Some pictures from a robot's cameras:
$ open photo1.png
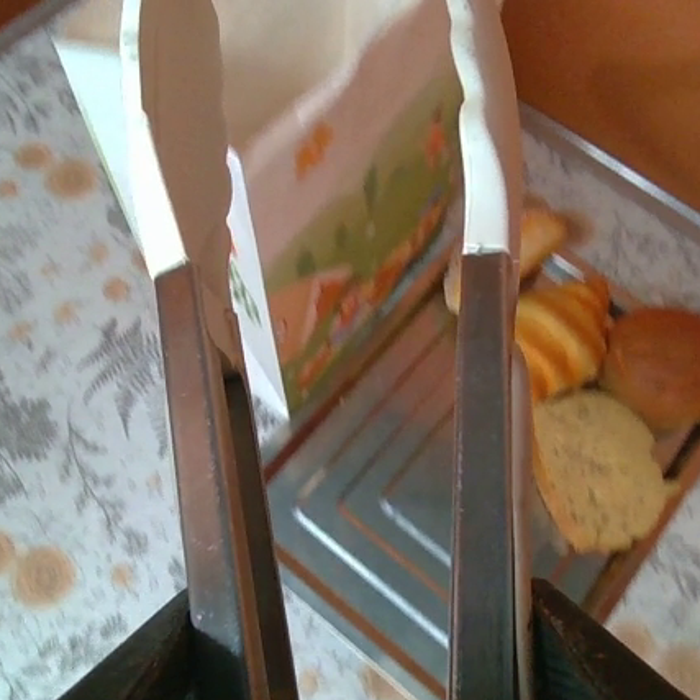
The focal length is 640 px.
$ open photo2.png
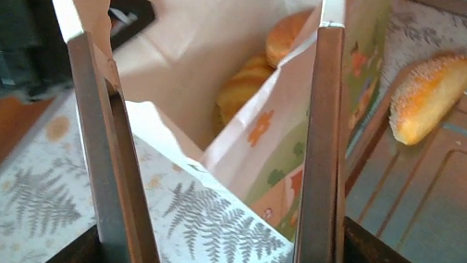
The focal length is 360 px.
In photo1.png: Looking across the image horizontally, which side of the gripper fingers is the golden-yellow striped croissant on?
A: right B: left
A
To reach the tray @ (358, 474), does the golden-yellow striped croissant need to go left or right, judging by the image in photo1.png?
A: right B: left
B
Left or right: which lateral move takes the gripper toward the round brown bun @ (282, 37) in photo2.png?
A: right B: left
A
